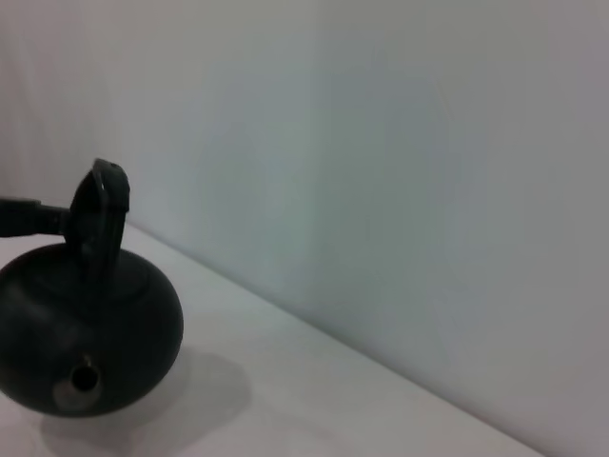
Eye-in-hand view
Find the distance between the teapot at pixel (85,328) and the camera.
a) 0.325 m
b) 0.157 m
a) 0.325 m
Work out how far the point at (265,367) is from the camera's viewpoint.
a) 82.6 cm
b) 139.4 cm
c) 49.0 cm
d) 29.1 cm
c) 49.0 cm
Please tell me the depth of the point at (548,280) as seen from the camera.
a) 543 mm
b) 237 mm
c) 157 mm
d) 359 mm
d) 359 mm
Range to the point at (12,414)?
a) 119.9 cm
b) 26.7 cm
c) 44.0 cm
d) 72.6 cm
c) 44.0 cm
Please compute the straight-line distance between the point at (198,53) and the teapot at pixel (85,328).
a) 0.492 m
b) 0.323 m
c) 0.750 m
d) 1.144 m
b) 0.323 m
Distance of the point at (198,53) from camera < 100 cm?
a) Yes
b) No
a) Yes
